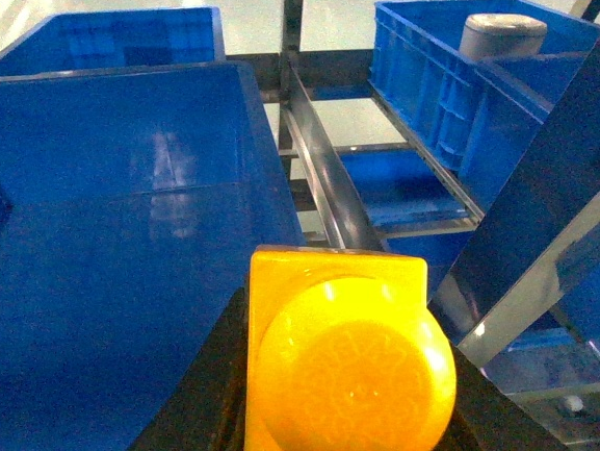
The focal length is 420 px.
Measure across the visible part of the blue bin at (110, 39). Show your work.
True size: about 33.6 cm
Edges: (7, 47), (221, 31)
Apparent size = sqrt((221 - 7)^2 + (47 - 31)^2) = 215 px
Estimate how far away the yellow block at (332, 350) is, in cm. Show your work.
True size: about 3.2 cm
Edges: (248, 348), (451, 354)
Apparent size = sqrt((451 - 248)^2 + (354 - 348)^2) = 203 px
Depth = focal length * true size / apparent size = 420 * 3.2 / 203 = 6.6 cm
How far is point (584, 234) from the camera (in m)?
0.178
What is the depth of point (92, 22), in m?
0.819
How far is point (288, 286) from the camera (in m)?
0.072
